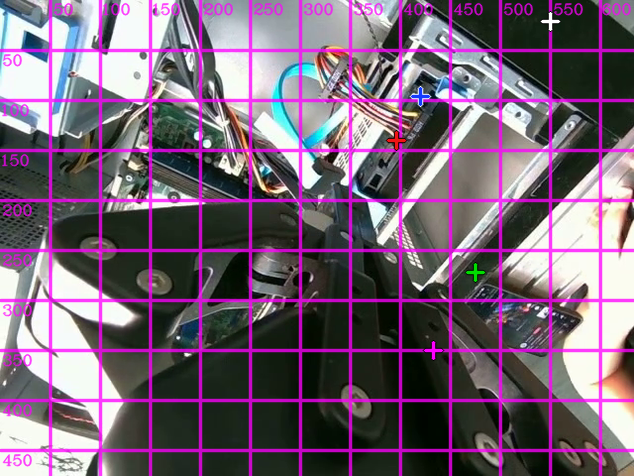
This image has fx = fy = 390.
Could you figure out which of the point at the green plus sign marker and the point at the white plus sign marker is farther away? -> The point at the green plus sign marker.
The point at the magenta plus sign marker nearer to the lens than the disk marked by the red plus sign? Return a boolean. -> True
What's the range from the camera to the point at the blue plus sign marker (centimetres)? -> 20.7 centimeters.
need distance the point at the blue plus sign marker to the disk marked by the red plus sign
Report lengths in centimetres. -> 2.5 centimeters.
